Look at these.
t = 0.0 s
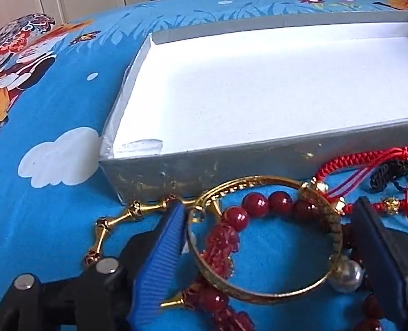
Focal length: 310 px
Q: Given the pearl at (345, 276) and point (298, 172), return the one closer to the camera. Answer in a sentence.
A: The pearl at (345, 276) is closer.
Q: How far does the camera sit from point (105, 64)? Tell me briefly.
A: About 302mm from the camera.
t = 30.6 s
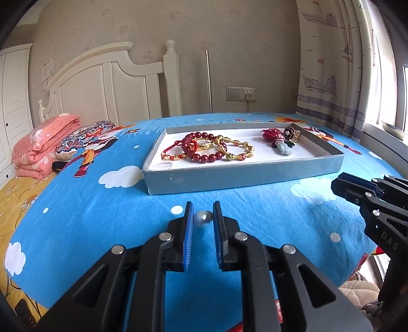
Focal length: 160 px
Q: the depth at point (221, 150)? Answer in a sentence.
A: Its depth is about 230mm.
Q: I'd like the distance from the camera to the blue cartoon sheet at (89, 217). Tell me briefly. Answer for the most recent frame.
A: About 139mm from the camera.
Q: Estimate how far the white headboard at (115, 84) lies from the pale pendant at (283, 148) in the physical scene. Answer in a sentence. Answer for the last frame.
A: My estimate is 999mm.
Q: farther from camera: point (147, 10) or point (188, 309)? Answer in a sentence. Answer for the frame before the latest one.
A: I'd go with point (147, 10).
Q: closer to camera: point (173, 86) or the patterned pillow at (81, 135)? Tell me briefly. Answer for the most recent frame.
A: Closer: the patterned pillow at (81, 135)
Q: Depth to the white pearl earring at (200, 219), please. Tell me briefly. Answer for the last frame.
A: About 120mm from the camera.
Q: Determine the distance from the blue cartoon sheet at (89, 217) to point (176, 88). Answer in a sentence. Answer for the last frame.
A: It comes to 792mm.
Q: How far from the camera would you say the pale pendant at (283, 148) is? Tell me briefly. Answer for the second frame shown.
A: Maybe 234mm.
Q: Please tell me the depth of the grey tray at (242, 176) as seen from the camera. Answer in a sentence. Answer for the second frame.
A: The camera is 168mm from the grey tray at (242, 176).
